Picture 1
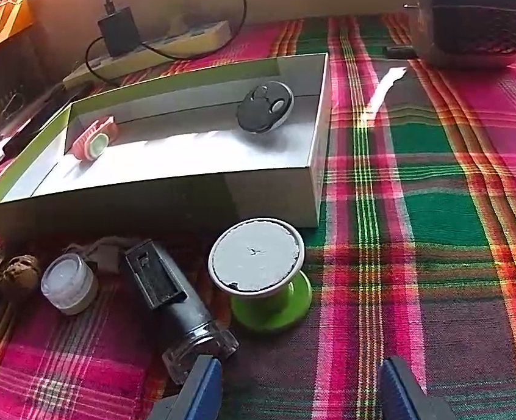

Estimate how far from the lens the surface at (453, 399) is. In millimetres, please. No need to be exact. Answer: 101 mm
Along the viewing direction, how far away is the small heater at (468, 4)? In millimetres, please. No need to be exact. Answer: 251 mm
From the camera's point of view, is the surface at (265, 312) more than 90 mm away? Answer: Yes
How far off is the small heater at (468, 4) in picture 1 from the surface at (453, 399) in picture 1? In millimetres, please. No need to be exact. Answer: 308 mm
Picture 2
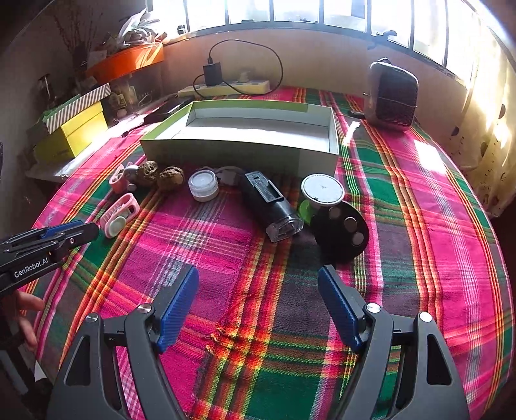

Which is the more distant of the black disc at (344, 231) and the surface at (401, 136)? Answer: The surface at (401, 136)
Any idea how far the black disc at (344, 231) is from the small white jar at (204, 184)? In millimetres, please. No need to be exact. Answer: 124 mm
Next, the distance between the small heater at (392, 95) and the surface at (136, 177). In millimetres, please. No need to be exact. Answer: 420 mm
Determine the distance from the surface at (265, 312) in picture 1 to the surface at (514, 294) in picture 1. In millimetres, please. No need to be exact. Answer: 102 mm
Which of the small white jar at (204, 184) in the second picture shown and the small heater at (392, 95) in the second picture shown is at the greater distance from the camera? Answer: The small heater
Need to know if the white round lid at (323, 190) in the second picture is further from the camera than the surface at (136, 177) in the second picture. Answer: No
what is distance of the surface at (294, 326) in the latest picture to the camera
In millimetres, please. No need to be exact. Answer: 109 mm
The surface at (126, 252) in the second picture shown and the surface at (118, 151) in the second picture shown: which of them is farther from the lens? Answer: The surface at (118, 151) in the second picture shown
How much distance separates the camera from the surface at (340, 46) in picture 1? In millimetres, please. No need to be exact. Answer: 385 mm
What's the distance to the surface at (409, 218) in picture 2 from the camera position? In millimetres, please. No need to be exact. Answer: 158 mm
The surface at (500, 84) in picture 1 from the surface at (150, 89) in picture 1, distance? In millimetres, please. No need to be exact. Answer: 299 mm
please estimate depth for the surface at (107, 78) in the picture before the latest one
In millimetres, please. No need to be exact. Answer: 491 mm
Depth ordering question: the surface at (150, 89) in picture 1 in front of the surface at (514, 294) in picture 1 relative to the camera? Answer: No
